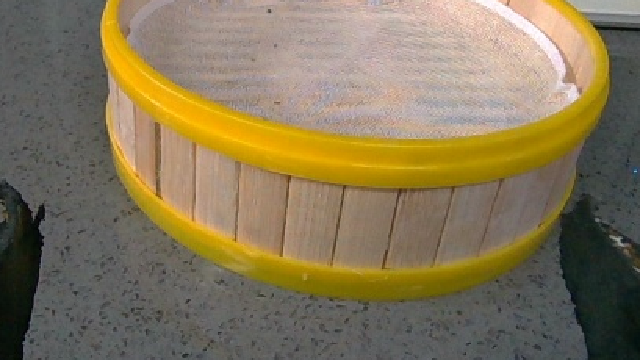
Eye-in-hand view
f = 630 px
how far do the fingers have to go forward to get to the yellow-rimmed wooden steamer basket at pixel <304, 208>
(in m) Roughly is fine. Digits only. 0.08
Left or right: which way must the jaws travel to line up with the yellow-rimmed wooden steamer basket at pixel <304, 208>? right
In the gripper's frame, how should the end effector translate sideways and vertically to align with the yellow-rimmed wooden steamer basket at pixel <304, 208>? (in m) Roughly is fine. right by 0.01 and down by 0.06
